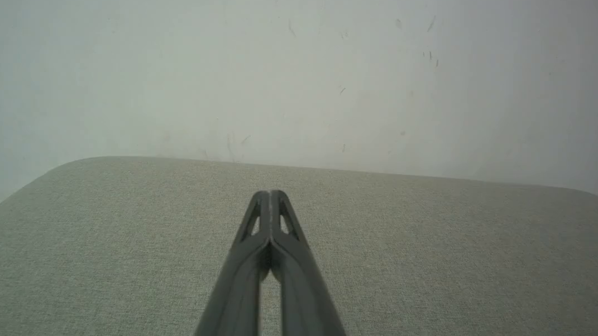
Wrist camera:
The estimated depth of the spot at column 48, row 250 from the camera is 0.257m.
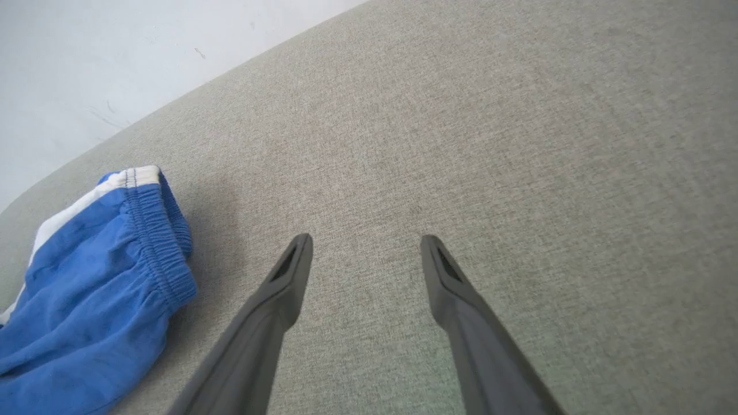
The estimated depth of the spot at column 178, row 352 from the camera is 0.174m.
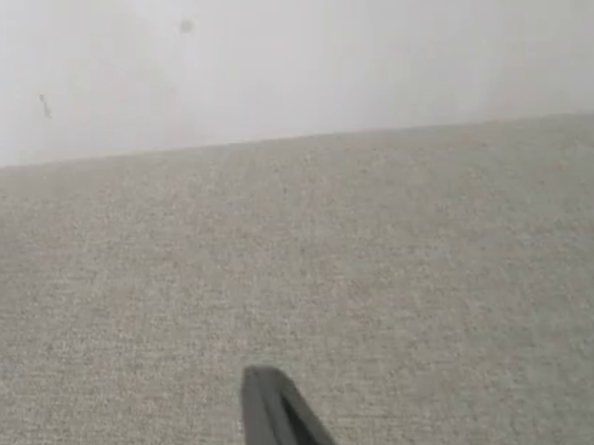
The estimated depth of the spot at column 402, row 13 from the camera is 0.545m.
